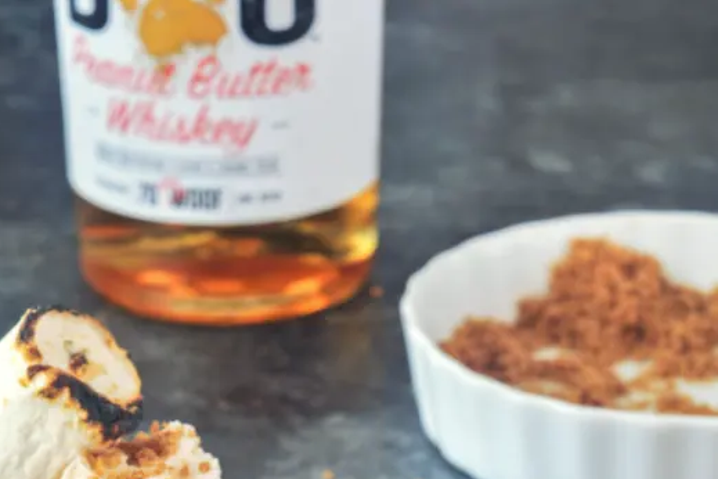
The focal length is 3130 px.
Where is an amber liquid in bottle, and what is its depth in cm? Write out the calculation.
Pixel: (228, 262)
Edges: (82, 267), (372, 256)
Span in pixels = sqrt((372 - 82)^2 + (267 - 256)^2) = 290 px
Real span: about 7.1 cm
Distance = focal length * real span / span in pixels = 3130 * 7.1 / 290 = 76.6 cm
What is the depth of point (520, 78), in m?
0.99
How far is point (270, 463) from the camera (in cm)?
69.1
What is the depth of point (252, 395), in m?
0.73
